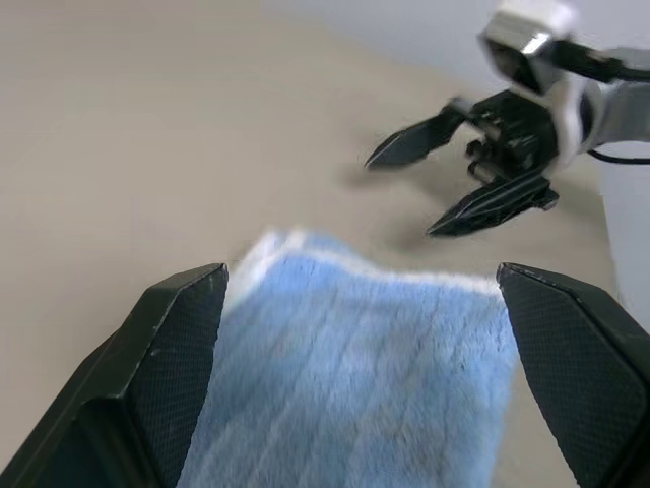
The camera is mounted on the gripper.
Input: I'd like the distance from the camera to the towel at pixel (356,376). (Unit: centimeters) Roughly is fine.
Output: Somewhere near 17 cm.
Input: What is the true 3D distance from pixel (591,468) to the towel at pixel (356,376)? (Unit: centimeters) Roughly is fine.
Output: The distance is about 11 cm.
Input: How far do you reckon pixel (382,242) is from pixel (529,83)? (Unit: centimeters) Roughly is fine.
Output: Straight line: 13 cm.
